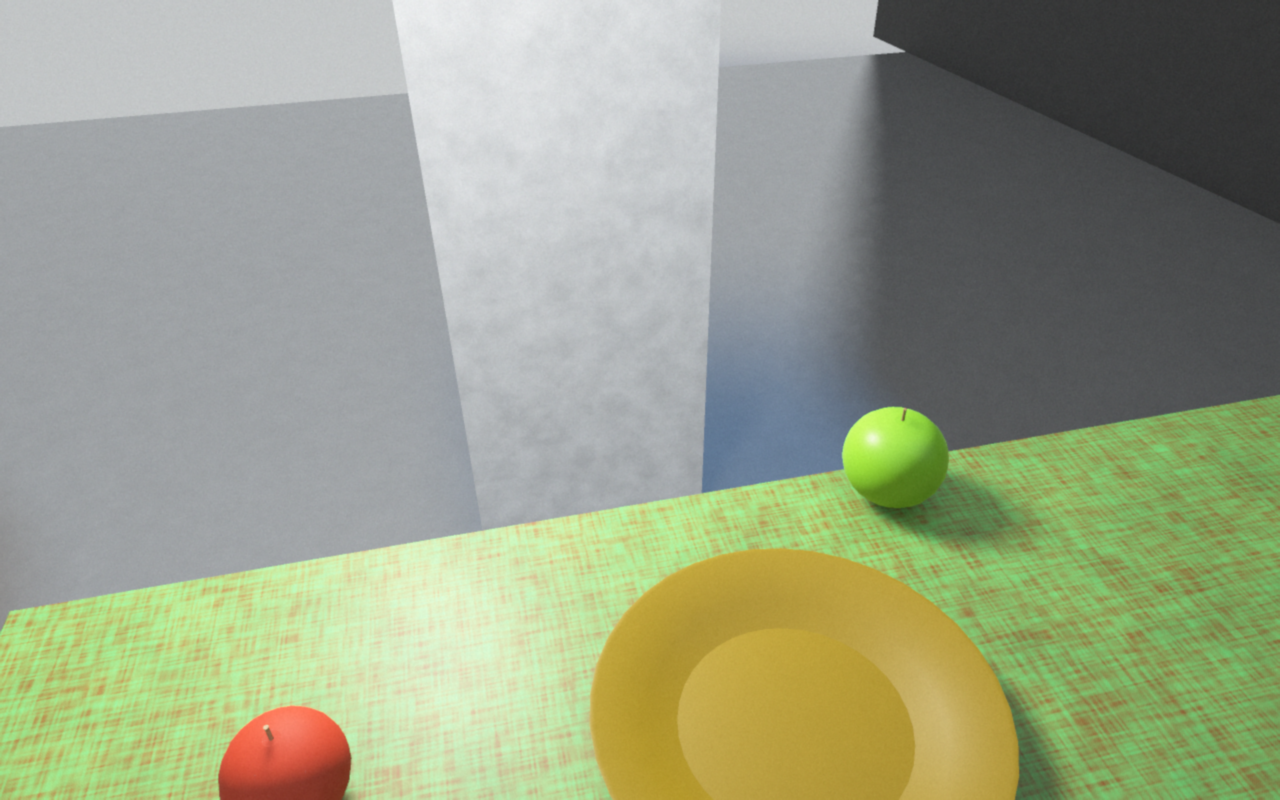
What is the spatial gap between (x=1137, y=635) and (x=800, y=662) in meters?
0.220

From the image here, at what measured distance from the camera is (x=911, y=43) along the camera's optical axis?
15.813 feet

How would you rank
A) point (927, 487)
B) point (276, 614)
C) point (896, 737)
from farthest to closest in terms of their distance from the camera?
point (927, 487)
point (276, 614)
point (896, 737)

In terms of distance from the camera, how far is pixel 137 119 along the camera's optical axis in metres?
4.149

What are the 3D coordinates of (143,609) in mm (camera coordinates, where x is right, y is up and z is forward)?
(-334, -141, 589)

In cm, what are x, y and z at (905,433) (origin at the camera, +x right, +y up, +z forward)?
(18.8, -2.4, 62.0)

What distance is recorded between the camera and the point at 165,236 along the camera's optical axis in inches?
123.85

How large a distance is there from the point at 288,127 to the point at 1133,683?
4.240 metres

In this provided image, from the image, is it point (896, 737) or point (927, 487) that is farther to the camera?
point (927, 487)

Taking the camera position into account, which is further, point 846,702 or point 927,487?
point 927,487

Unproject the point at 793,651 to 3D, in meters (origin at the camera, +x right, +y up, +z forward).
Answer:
(0.096, -0.158, 0.550)

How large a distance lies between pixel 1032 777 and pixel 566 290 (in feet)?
4.012

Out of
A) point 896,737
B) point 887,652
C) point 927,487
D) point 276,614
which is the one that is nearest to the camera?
point 896,737

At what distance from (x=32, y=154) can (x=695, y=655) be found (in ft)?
14.399

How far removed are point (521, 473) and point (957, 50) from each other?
3797 mm

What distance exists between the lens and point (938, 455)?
0.620m

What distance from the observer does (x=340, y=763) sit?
45.5 cm

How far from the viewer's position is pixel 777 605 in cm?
57.3

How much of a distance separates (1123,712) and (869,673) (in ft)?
0.483

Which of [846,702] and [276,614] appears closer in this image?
[846,702]

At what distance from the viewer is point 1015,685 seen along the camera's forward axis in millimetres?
533

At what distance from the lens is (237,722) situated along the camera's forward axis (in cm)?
51.9

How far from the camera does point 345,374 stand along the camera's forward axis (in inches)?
96.01
